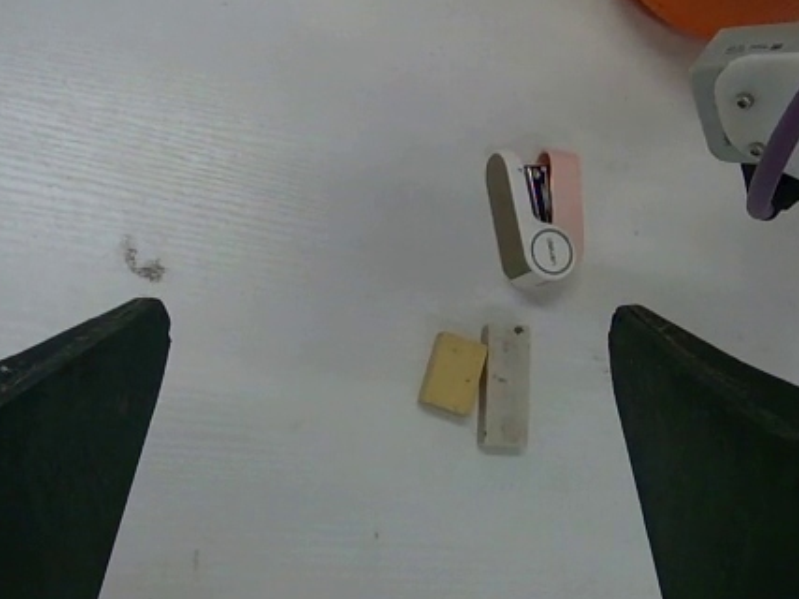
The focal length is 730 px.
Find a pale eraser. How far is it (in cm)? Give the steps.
Pixel: (504, 407)
Edges: (503, 324), (503, 452)
Span in the image = 452 - 324 = 128 px
Physical span: about 5.5 cm
Distance from the camera = focal length * physical span / span in the image = 730 * 5.5 / 128 = 31.4 cm
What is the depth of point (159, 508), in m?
0.281
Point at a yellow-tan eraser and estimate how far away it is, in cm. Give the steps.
Pixel: (459, 360)
Edges: (443, 408), (464, 337)
Span in the image = sqrt((464 - 443)^2 + (408 - 337)^2) = 74 px
Physical span: about 3.2 cm
Distance from the camera = focal length * physical span / span in the image = 730 * 3.2 / 74 = 31.6 cm
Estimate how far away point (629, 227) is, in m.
0.370
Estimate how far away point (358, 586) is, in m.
0.294
